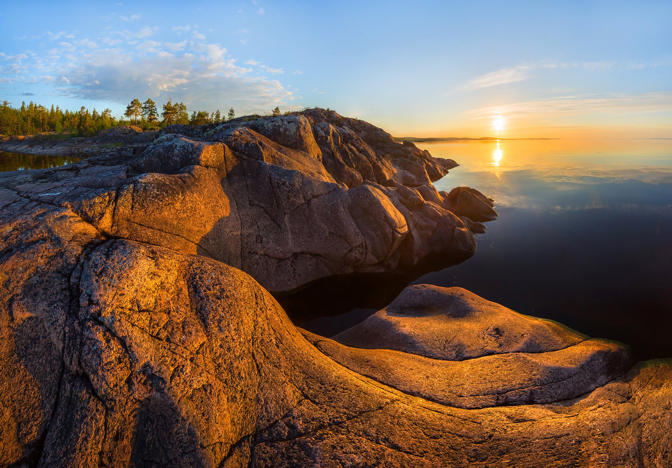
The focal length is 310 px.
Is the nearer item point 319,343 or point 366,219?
point 319,343

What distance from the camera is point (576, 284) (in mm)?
20875

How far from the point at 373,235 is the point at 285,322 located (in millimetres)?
11139

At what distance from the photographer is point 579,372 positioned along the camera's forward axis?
9.95 m

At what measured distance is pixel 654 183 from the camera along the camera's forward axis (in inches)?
1984

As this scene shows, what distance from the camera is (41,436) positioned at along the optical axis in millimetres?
6316

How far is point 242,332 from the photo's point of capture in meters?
8.52

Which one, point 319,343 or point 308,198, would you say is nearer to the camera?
point 319,343

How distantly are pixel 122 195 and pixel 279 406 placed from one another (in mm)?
9817

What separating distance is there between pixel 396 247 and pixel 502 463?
50.5 ft

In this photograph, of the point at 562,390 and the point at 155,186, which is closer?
the point at 562,390

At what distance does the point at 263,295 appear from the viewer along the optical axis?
10.3 meters

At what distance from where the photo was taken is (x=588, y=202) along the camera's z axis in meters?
41.2

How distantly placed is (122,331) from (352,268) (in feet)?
46.8

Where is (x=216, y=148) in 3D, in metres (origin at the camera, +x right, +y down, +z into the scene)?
(-6.31, -4.51, 16.55)

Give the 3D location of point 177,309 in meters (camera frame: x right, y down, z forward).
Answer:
(-4.18, 1.99, 8.21)

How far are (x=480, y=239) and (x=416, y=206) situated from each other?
804 cm

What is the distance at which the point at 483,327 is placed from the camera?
1249cm

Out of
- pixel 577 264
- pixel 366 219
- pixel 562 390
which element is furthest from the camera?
pixel 577 264

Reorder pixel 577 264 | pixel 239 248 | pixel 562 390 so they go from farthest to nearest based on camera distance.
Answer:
pixel 577 264 → pixel 239 248 → pixel 562 390

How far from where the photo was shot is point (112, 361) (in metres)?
6.92

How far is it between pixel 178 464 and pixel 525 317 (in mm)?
14156

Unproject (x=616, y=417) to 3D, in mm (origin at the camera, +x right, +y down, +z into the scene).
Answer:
(7207, 4727, 8023)
